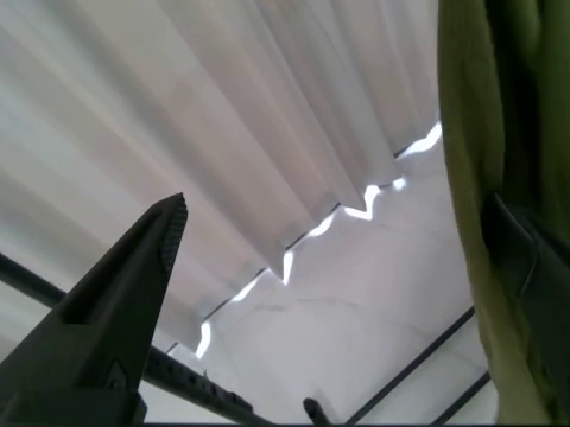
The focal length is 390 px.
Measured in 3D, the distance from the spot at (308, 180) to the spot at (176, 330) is 2.3 feet.
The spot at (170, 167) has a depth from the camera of 3.7 feet.
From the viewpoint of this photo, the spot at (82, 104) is 3.1 feet away.
